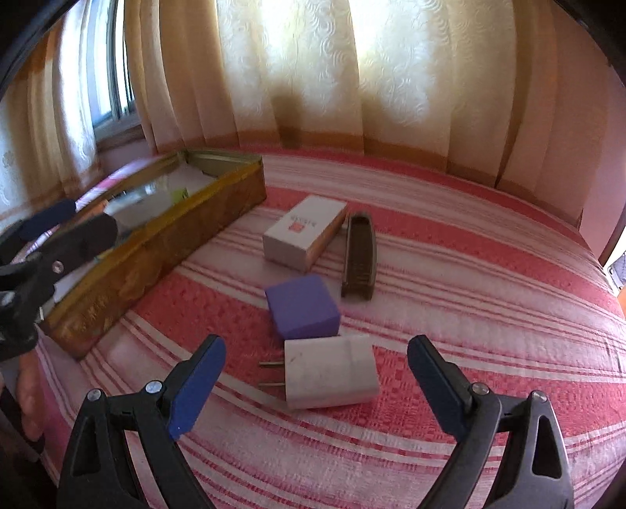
> Rebuilding this photo as paper cutout layers, should the brown comb be placed in front of the white plug adapter?
No.
> If pixel size alone were used to judge real size, would that method underestimate or overestimate the white plug adapter relative to the brown comb?
Overestimate.
> With scissors working up from the picture's bottom, which of the white plug adapter or the brown comb do they reach first?
The white plug adapter.
